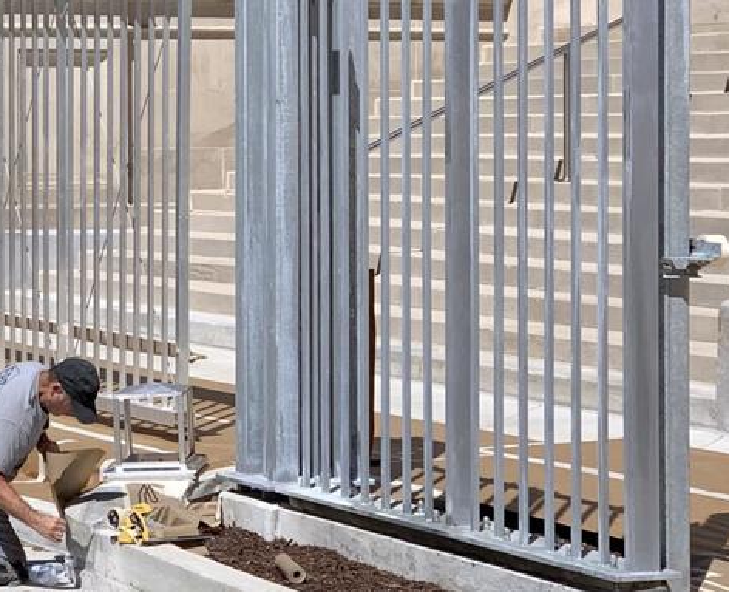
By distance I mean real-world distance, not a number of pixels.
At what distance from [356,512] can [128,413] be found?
2.08 m

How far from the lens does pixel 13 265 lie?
13.3 meters

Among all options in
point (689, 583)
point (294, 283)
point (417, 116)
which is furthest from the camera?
point (417, 116)

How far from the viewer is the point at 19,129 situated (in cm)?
1312

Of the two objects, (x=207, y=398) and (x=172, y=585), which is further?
(x=207, y=398)

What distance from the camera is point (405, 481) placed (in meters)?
8.86

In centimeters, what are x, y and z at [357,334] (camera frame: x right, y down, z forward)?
(-3, 16, 946)

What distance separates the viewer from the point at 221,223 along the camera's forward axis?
1958 centimetres

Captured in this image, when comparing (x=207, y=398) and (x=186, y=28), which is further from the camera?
(x=207, y=398)

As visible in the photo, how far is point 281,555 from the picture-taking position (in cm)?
917

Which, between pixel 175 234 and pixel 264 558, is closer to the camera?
pixel 264 558

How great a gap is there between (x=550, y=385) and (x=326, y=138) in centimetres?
198

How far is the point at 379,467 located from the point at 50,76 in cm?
383

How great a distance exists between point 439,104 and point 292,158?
9224mm

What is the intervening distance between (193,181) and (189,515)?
36.9ft

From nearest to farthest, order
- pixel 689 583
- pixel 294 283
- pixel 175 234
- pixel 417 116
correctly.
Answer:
pixel 689 583
pixel 294 283
pixel 175 234
pixel 417 116

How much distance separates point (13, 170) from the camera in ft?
43.1

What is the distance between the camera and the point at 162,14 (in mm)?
11538

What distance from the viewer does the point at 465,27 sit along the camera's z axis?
852cm

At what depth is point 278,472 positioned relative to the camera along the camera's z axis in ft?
32.1

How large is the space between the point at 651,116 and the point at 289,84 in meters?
2.43

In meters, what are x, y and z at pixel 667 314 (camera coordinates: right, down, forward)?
(1.06, 0.06, 7.78)

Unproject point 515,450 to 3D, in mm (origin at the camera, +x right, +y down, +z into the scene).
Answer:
(766, 786, 11349)
